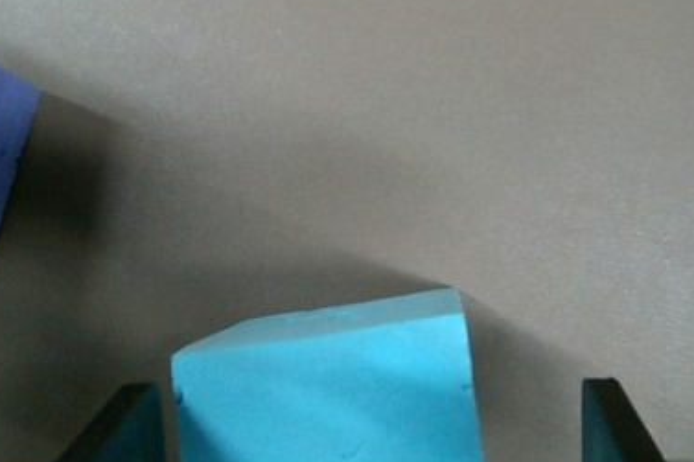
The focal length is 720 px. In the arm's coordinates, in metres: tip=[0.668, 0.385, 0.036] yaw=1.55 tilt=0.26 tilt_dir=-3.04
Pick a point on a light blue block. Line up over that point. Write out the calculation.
Light blue block: at (335, 431)
Spot straight below the gripper: (373, 389)
Gap right in the image ≈ -0.006 m
Gap up in the image ≈ -0.004 m
Image right, in the arm's axes = (cos(yaw), sin(yaw)) = (cos(1.55), sin(1.55)) = (0.021, 1.000)
Image up, in the arm's axes = (-sin(yaw), cos(yaw)) = (-1.000, 0.021)
Move = gap right * image right + gap up * image up = -0.006 * (0.021, 1.000) + (-0.004) * (-1.000, 0.021) = (0.004, -0.006) m
Target = tip + move = (0.668, 0.385) + (0.004, -0.006) = (0.672, 0.379) m
Distance to move = sqrt(0.004^2 + (-0.006)^2) = 0.007 m
Already lined up (within 0.02 m)? 0.007 < 0.02, so yes
